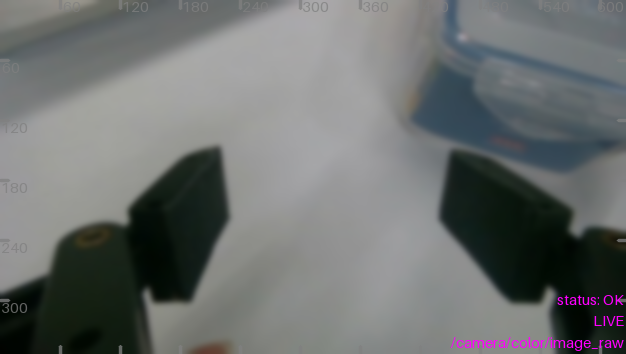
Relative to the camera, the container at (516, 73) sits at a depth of 13.8 cm.
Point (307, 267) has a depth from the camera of 14.8 cm.
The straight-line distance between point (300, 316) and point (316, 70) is 14.9 cm.
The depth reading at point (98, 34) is 19.8 cm.
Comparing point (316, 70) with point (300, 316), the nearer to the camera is point (300, 316).
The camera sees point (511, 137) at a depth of 17.7 cm.
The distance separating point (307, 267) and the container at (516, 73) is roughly 12.6 cm.
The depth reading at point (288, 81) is 20.2 cm.
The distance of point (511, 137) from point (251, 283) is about 15.7 cm.
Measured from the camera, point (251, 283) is 14.1 cm away.
